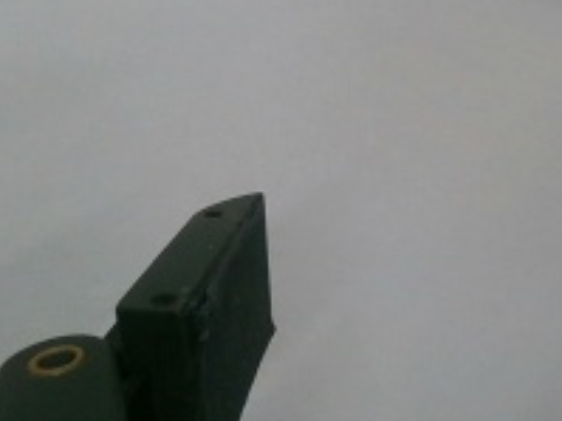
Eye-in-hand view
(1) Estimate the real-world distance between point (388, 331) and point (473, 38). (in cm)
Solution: 15.2 centimeters
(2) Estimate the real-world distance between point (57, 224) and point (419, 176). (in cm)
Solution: 11.5 centimeters
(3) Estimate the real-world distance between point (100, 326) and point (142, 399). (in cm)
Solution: 9.2 centimeters
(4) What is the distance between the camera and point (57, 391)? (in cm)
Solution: 6.7 centimeters
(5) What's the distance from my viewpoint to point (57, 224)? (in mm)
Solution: 173 millimeters
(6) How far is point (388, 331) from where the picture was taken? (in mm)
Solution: 177 millimeters
